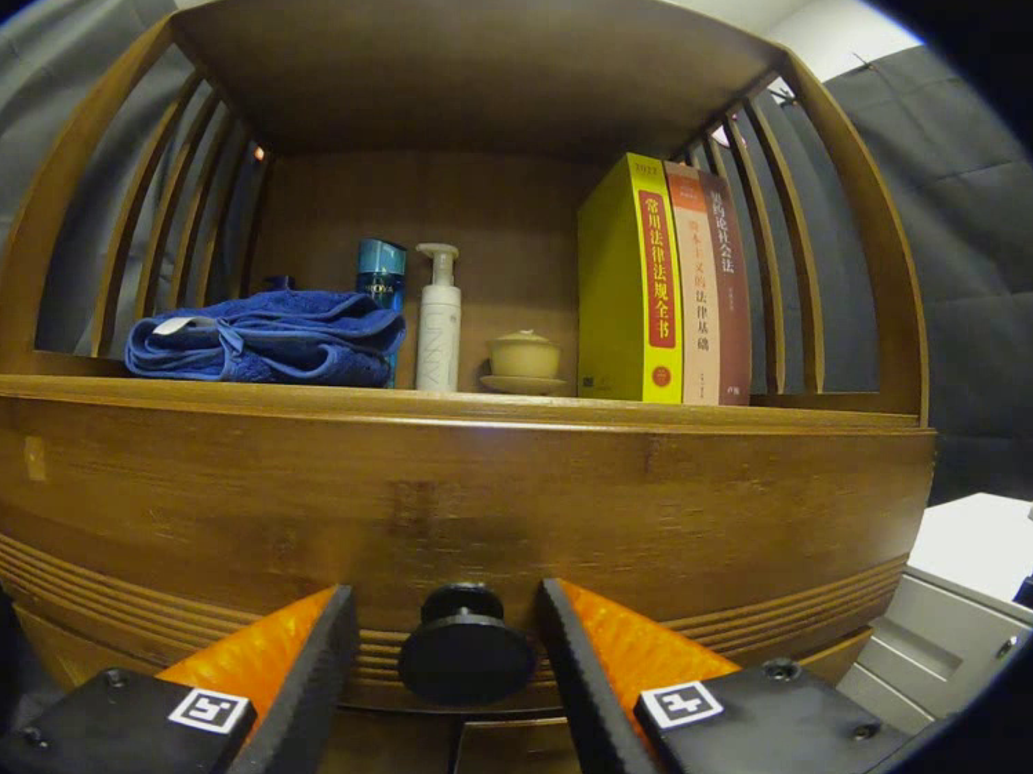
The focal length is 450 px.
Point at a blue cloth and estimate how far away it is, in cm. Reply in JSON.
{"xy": [288, 335], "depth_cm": 25.0}
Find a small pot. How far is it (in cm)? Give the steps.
Position in the image: (527, 356)
Edge pixels: (489, 351), (559, 355)
Apparent size = √((559 - 489)² + (355 - 351)²) = 70 px
Physical size ≈ 7.3 cm
Depth = focal length × physical size / apparent size = 450 × 7.3 / 70 = 46.9 cm
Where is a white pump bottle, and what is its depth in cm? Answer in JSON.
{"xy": [442, 297], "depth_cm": 47.8}
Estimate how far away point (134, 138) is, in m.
0.737
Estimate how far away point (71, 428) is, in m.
0.135
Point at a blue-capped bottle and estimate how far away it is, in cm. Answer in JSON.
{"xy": [379, 255], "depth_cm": 45.8}
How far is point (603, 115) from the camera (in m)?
0.403
